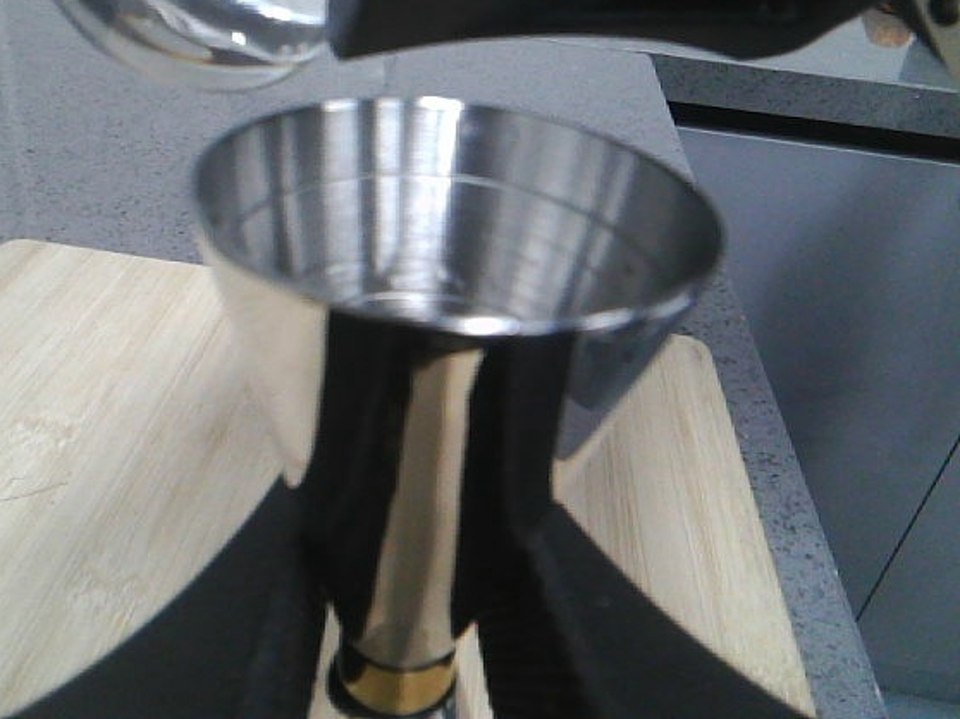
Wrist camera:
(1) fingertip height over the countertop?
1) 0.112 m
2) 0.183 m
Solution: 1
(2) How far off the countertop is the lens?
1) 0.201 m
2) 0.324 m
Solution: 1
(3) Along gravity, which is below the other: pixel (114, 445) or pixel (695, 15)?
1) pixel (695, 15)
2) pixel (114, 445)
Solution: 2
